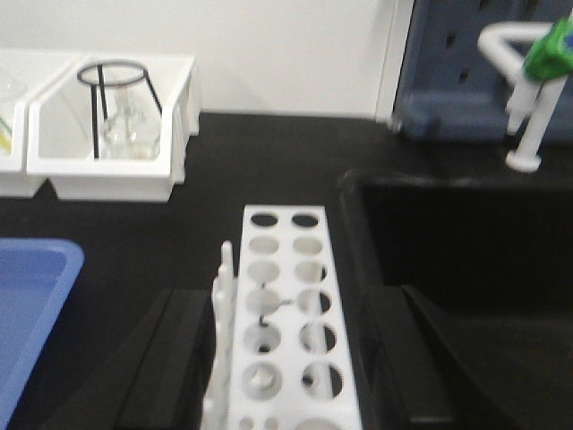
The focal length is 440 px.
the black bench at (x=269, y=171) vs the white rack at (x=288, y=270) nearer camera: The white rack.
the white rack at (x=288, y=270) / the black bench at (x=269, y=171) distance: 30.4 centimeters.
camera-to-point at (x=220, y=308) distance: 32.6 centimeters.
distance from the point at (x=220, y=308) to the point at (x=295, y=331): 7.3 centimeters.
